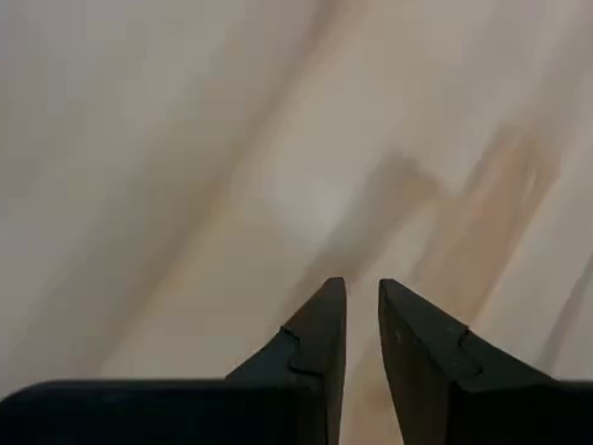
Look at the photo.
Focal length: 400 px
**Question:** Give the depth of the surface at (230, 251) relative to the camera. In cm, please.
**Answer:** 17 centimetres

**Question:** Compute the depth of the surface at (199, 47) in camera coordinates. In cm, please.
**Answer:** 17 centimetres

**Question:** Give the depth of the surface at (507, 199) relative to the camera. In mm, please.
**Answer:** 195 millimetres

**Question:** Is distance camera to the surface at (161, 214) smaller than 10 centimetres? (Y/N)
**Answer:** N

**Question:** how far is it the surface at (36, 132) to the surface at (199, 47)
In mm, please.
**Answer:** 72 millimetres

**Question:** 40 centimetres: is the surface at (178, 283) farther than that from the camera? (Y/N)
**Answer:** N

